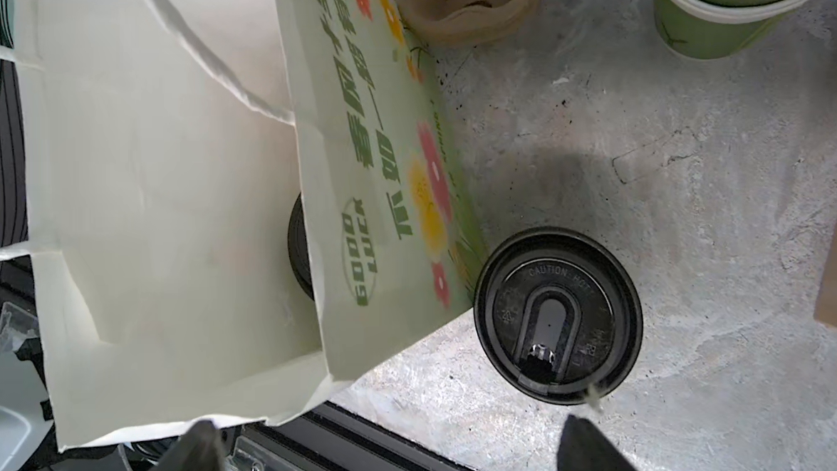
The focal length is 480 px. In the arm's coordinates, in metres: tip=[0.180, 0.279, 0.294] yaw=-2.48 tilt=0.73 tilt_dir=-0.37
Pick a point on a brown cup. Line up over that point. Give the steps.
Brown cup: pixel (556, 318)
Where the gripper would land: (525, 319)
Gap right in the picture ≈ 0.015 m
Gap up in the picture ≈ 0.002 m
Picture right, in the arm's axes = (cos(yaw), sin(yaw)) = (cos(-2.48), sin(-2.48)) = (-0.789, -0.614)
Picture up, in the arm's axes = (-sin(yaw), cos(yaw)) = (0.614, -0.789)
Move = gap right × picture right + gap up × picture up = 0.015 × (-0.789, -0.614) + 0.002 × (0.614, -0.789) = (-0.011, -0.011) m
Goal = tip + move = (0.180, 0.279) + (-0.011, -0.011) = (0.169, 0.268) m
Distance to move = √((-0.011)² + (-0.011)²) = 0.016 m
Lined up already (within 0.02 m)? 0.016 < 0.02, so yes
